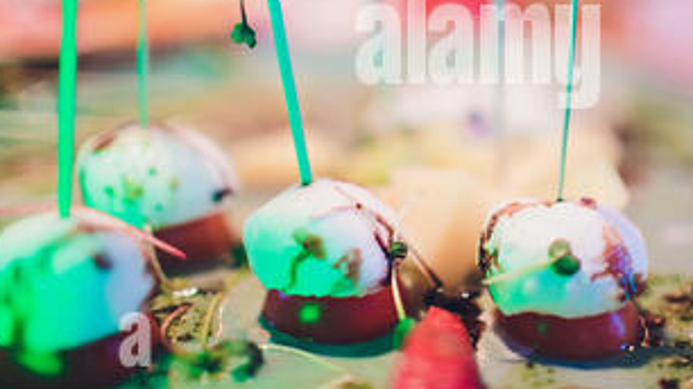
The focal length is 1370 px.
For my depth test, please say which of the appetizer on skewer @ (157, 150) and the canape bite @ (565, 277) is the farther object. appetizer on skewer
Estimate the actual length of the sliced red tomato @ (574, 333). (Unit: cm) Digits only. 2.5
Judging by the image, how wide do you think the canape bite @ (565, 277) is (cm)? Digits only. 3.0
Could you estimate how far the cherry tomato @ (73, 365) is from the camera (cm)? Digits only. 23.7
How far does the sliced red tomato @ (574, 333) lie from the point of view of this shot (cm)? Digits only. 24.9
